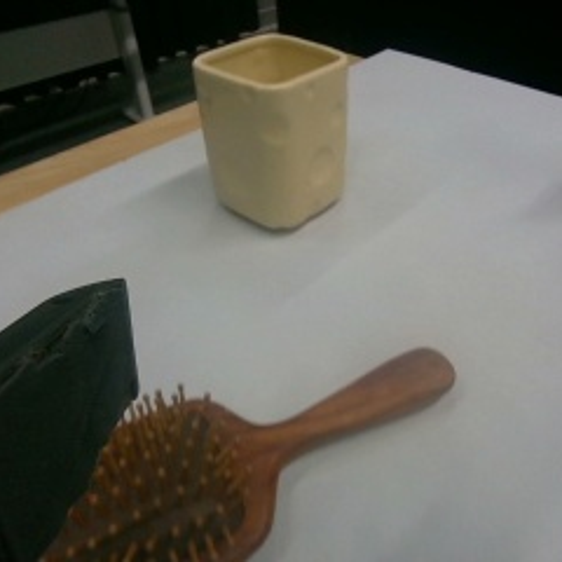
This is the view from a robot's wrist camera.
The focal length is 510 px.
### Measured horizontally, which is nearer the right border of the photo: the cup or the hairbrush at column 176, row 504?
The cup.

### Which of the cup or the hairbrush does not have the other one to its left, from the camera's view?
The hairbrush.

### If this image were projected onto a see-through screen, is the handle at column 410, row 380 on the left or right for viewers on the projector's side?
Right.

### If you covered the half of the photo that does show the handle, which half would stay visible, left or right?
Left.

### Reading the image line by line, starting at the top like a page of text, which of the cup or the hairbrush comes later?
The hairbrush.

